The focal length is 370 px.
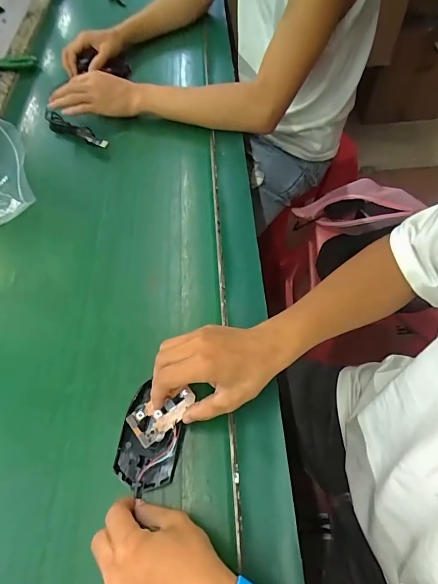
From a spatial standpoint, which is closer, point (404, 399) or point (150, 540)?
point (150, 540)

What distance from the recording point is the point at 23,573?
0.35m

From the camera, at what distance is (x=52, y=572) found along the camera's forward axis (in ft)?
1.14

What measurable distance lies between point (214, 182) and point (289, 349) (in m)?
0.34

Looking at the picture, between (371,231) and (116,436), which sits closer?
(116,436)

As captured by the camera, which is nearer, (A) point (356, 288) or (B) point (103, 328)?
(A) point (356, 288)

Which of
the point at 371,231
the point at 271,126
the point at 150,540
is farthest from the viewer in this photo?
the point at 371,231

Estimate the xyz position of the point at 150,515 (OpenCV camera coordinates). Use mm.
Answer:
(-60, 197, 335)

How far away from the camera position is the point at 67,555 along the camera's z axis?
1.167 feet

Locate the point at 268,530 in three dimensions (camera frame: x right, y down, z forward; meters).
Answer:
(0.047, 0.225, 0.359)

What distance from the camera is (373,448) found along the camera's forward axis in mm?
445

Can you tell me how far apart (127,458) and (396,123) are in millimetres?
2032

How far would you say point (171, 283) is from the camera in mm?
505

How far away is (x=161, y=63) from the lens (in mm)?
804

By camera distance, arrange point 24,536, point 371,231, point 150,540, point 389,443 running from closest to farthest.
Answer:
point 150,540 → point 24,536 → point 389,443 → point 371,231

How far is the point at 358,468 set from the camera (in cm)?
46.9

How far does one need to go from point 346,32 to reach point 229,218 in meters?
0.41

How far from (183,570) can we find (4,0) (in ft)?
4.29

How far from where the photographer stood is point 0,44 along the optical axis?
88.5cm

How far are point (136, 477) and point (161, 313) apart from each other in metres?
0.19

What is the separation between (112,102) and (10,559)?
656 millimetres

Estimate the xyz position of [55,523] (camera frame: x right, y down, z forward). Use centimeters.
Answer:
(-16.0, 22.7, 37.3)

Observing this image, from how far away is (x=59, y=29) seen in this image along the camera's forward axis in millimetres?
1284
